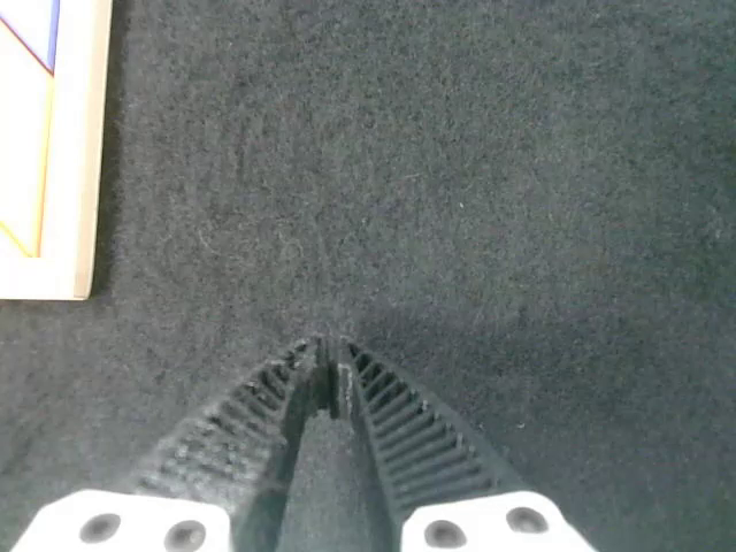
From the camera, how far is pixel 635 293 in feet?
0.44

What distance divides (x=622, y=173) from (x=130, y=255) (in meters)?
0.13

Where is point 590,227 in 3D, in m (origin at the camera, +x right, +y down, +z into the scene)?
(0.059, -0.011, 0.135)

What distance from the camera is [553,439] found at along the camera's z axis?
13.2 cm

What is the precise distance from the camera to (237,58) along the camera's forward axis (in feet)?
0.47

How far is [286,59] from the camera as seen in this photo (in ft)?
0.47

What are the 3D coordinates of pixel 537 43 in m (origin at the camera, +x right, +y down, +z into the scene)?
(0.047, -0.060, 0.139)

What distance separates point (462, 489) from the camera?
83mm

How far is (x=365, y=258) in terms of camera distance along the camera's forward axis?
138 mm

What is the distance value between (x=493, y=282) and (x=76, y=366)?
11.4cm

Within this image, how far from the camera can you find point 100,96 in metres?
0.14

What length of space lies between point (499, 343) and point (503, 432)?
0.074ft

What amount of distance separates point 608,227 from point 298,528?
111mm

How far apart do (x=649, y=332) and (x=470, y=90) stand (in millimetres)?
77

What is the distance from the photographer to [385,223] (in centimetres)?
13.8

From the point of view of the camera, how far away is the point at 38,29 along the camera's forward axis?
0.14m

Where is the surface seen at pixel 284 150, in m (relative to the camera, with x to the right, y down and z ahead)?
(-0.021, -0.032, 0.142)

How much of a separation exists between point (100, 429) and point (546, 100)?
147 mm
